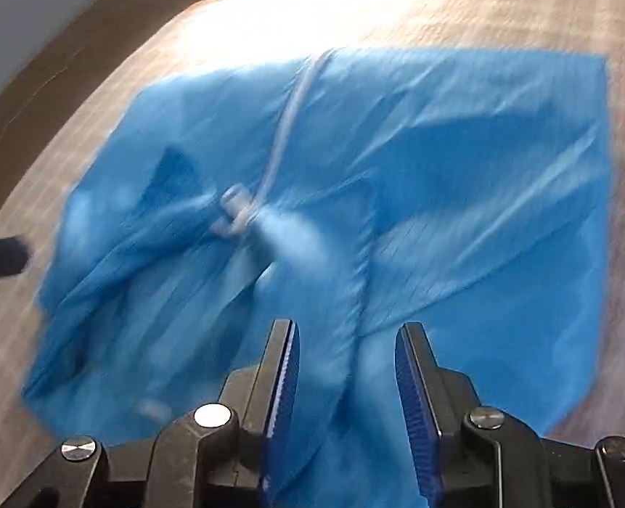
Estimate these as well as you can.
Seen from the camera, the spot at (222, 222) lies further off than the spot at (536, 201) by about 5 centimetres.
In this photo, of the spot at (561, 217) and the spot at (299, 69), the one closer to the camera is the spot at (561, 217).
Measured point to point, the spot at (536, 201) and the spot at (299, 69) are 16 centimetres apart.
Measured from the camera, the spot at (491, 173) is 17 centimetres away.
The picture puts the spot at (562, 363) at a depth of 13 centimetres.
The estimated depth of the spot at (125, 337) from the camera is 20 centimetres.
The 3D distance between the spot at (491, 173) and the spot at (562, 363) comes to 8 centimetres.
